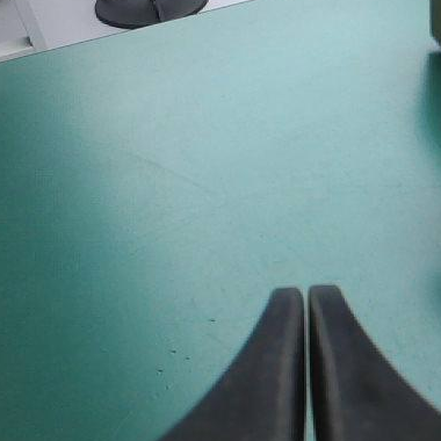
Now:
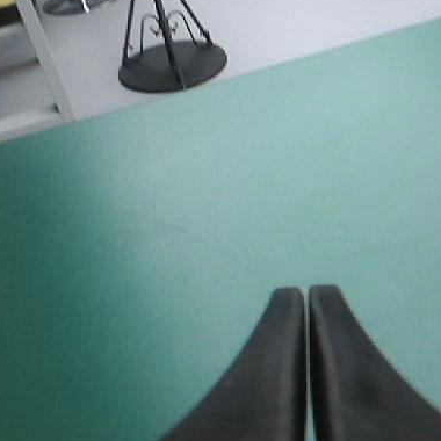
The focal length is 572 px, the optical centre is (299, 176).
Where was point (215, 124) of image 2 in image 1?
[193, 57]
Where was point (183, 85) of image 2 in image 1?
[162, 20]
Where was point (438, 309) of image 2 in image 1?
[416, 247]
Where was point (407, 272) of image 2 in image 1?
[388, 210]
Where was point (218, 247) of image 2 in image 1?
[195, 183]
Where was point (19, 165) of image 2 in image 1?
out of view
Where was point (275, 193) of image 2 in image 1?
[255, 129]
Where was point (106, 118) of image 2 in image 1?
[78, 48]
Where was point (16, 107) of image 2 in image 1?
out of view
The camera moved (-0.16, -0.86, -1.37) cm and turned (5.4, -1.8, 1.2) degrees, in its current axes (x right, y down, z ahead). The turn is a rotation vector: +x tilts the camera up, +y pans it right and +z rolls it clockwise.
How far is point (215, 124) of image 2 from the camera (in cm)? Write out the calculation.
Match in image 1: (193, 57)
Lens distortion: small
Without the rotation = (193, 57) rotated by (-5.4, 1.8, -1.2) degrees = (211, 115)
Shift in y = 115 − 124 = -9 px, too small to triangulate
Depth by eye ≈ 64.5 cm
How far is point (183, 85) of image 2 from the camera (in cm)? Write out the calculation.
Match in image 1: (162, 20)
Lens distortion: small
Without the rotation = (162, 20) rotated by (-5.4, 1.8, -1.2) degrees = (181, 80)
Shift in y = 80 − 85 = -5 px, too small to triangulate
Depth by eye ≈ 264.2 cm
